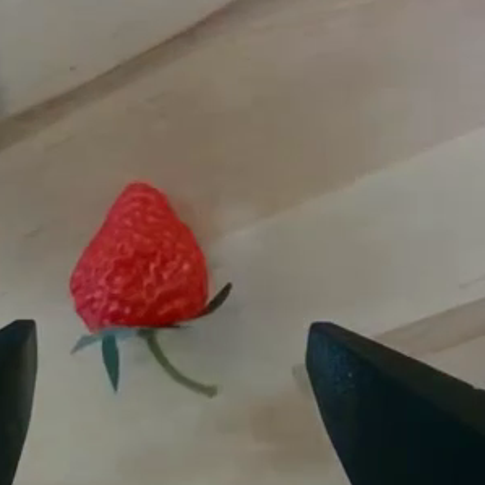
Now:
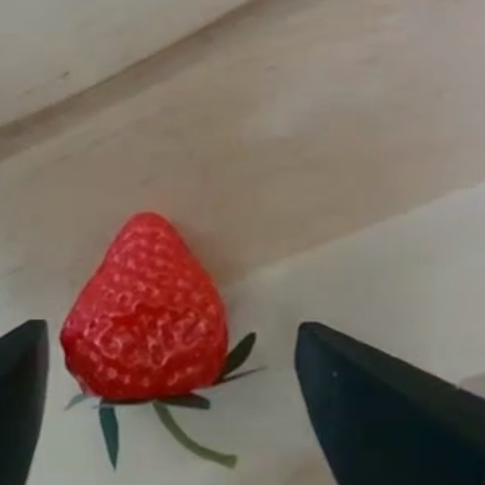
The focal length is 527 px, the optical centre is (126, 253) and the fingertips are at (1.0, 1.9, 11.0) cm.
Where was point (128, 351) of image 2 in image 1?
[127, 287]
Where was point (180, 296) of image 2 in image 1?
[168, 244]
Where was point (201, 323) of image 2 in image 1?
[186, 266]
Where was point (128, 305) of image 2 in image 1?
[127, 251]
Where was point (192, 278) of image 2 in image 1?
[176, 230]
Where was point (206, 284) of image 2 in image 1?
[189, 235]
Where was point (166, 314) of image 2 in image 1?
[157, 258]
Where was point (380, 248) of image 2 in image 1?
[340, 209]
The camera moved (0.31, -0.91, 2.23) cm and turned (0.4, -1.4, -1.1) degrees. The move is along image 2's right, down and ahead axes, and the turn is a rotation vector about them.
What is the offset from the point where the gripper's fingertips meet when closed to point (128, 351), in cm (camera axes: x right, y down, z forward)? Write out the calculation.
In image 1: (127, 287)
Lens distortion: small
Without the rotation = (127, 287) rotated by (-0.4, 1.4, 1.1) degrees = (139, 291)
Shift in y = 291 − 351 = -60 px
Pixels from centre = 291 − 253 = 38 px
Depth = (focal length × move down − pixels from centre × move ahead) / shift = (527 × (-0.91) − 38 × 2.23) / (-60) = (-479.57 − 84.74) / (-60) = -564.31 / (-60) = 9.4 cm
Right of the camera = (x − centre x) × depth / focal length = (128 − 126) × 9.4 / 527 = 0.0 cm
Down from the camera = (y − centre y) × depth / focal length = (351 − 253) × 9.4 / 527 = 1.7 cm
Offset = (right, down, depth) − fingertips = (0.0, 1.7, 9.4) − (1.0, 1.9, 11.0) = (-1.0, -0.2, -1.6) cm
Between the fingers? yes
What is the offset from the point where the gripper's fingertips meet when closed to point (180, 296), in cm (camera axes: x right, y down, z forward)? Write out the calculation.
In image 1: (168, 244)
Lens distortion: small
Without the rotation = (168, 244) rotated by (-0.4, 1.4, 1.1) degrees = (181, 249)
Shift in y = 249 − 296 = -47 px
Pixels from centre = 249 − 253 = -4 px
Depth = (focal length × move down − pixels from centre × move ahead) / shift = (527 × (-0.91) − (-4) × 2.23) / (-47) = (-479.57 − (-8.92)) / (-47) = -470.65 / (-47) = 10.0 cm
Right of the camera = (x − centre x) × depth / focal length = (180 − 126) × 10.0 / 527 = 1.0 cm
Down from the camera = (y − centre y) × depth / focal length = (296 − 253) × 10.0 / 527 = 0.8 cm
Offset = (right, down, depth) − fingertips = (1.0, 0.8, 10.0) − (1.0, 1.9, 11.0) = (0.0, -1.1, -1.0) cm
Between the fingers? maybe
